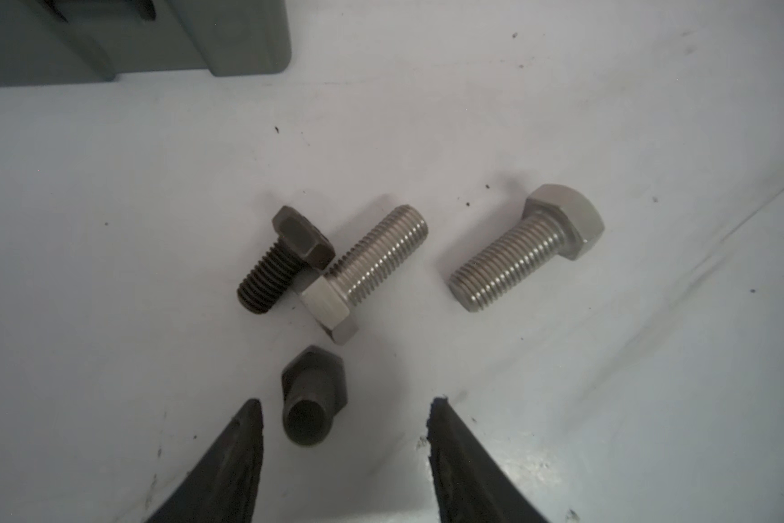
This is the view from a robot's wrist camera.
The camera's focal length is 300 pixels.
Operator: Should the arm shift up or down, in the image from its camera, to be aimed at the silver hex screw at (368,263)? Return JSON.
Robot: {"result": "up"}
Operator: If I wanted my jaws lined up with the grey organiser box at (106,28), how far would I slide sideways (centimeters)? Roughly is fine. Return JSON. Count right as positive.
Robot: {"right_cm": -7}
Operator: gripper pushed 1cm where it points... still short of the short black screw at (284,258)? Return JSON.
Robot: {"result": true}
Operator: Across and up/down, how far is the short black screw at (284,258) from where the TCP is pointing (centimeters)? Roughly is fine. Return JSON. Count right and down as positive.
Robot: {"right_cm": -2, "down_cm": -4}
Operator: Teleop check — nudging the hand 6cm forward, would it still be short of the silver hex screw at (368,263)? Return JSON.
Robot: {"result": false}
